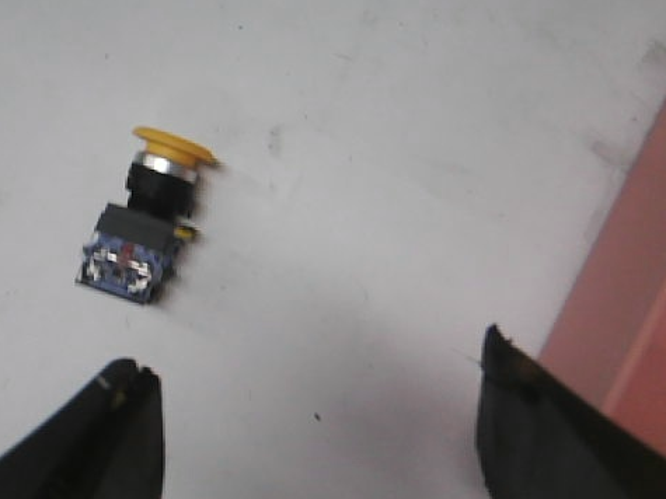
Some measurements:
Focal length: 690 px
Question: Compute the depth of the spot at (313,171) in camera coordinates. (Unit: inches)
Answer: Roughly 13.0in.

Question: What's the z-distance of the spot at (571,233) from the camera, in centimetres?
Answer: Somewhere near 33.4cm.

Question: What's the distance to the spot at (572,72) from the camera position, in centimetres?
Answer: 34.0cm, roughly.

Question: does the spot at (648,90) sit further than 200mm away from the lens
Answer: Yep.

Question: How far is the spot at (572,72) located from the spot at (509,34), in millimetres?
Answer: My estimate is 36mm.

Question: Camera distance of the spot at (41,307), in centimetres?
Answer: Roughly 31.7cm from the viewpoint.

